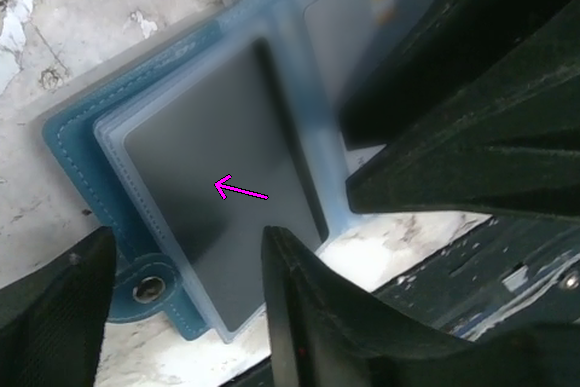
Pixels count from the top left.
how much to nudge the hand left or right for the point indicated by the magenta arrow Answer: 0.8 centimetres to the right
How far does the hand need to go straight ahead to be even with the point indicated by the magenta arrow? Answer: around 2.0 centimetres
